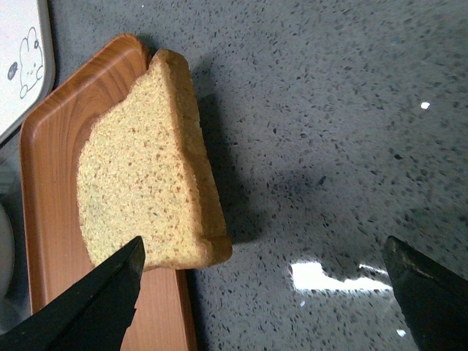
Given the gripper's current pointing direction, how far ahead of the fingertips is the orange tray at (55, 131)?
Looks like 20.4 cm.
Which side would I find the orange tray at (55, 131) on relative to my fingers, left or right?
Left, judging by the image.
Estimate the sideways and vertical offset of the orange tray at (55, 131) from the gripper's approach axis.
You'd move 19.1 cm left and 3.6 cm down.
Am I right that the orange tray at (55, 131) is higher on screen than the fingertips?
Yes.
